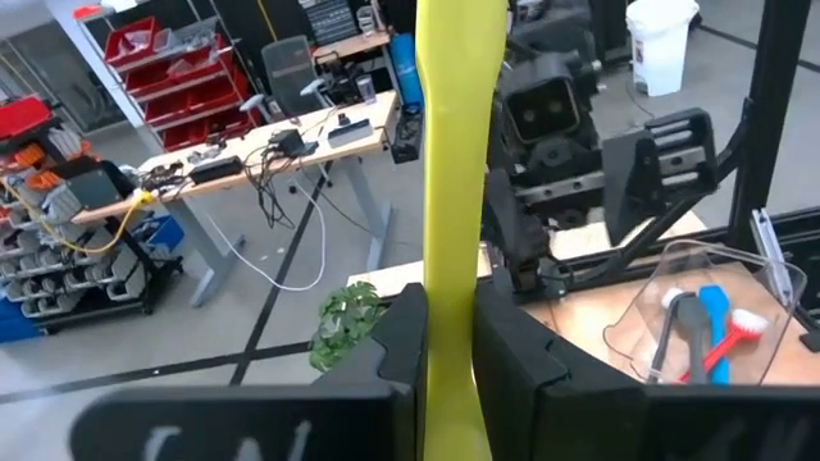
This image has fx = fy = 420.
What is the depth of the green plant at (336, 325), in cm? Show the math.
Actual size ~ 15.1 cm
Edges: (310, 349), (374, 291)
Size in pixels = sqrt((374 - 310)**2 + (349 - 291)**2) = 86 px
Depth = focal length * actual size / size in pixels = 420 * 15.1 / 86 = 73.7 cm
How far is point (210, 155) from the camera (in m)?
2.408
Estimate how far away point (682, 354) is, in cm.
61.3
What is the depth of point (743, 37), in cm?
344.9
